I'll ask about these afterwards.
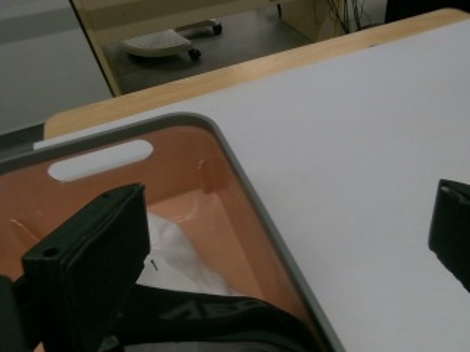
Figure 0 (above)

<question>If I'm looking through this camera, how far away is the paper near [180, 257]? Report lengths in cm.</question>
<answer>22 cm</answer>
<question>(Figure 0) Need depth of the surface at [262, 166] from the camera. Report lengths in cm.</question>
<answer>34 cm</answer>
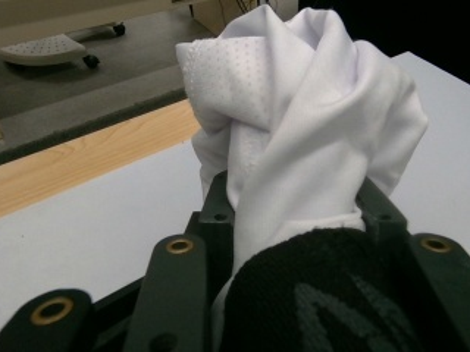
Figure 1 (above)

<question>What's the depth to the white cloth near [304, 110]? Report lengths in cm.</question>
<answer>8 cm</answer>
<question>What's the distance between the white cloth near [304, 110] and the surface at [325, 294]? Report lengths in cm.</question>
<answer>4 cm</answer>
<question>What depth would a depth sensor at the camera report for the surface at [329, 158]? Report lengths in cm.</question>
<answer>8 cm</answer>
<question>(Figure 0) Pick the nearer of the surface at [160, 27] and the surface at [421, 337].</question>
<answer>the surface at [421, 337]</answer>
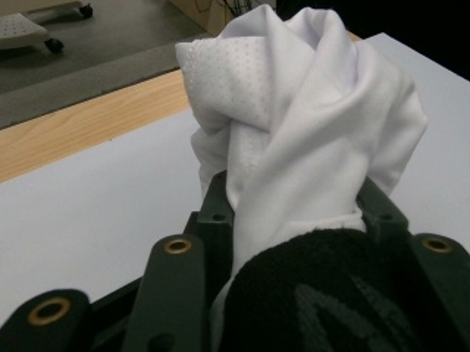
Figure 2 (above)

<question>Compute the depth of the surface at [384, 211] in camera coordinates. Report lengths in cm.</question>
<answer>8 cm</answer>
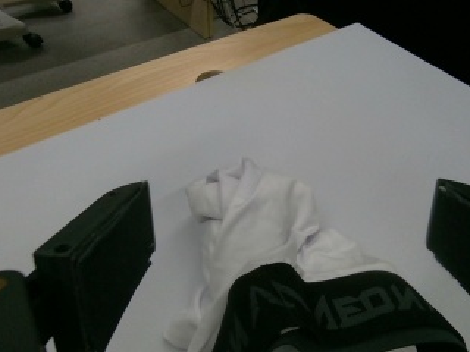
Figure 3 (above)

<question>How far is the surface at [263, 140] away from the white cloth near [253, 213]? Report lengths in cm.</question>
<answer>14 cm</answer>
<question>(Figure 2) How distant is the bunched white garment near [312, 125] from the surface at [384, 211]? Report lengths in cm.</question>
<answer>3 cm</answer>
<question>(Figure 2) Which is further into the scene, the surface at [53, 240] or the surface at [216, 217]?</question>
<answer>the surface at [53, 240]</answer>
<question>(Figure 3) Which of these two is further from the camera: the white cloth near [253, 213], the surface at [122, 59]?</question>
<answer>the surface at [122, 59]</answer>
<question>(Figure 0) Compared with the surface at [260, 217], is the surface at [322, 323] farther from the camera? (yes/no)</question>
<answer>no</answer>
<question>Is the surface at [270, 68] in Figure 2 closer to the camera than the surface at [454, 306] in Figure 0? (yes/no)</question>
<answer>yes</answer>
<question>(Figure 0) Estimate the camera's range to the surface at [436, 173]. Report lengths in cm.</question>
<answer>31 cm</answer>
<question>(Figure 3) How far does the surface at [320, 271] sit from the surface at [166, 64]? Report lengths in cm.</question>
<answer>34 cm</answer>
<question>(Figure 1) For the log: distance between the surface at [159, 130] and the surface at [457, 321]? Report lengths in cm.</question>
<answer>39 cm</answer>
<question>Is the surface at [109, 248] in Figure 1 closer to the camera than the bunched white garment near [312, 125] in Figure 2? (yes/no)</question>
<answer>no</answer>
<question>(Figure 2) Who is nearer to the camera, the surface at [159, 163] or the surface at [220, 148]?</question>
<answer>the surface at [220, 148]</answer>
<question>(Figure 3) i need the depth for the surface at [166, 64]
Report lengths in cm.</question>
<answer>42 cm</answer>
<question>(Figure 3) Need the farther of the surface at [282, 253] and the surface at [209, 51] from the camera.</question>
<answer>the surface at [209, 51]</answer>
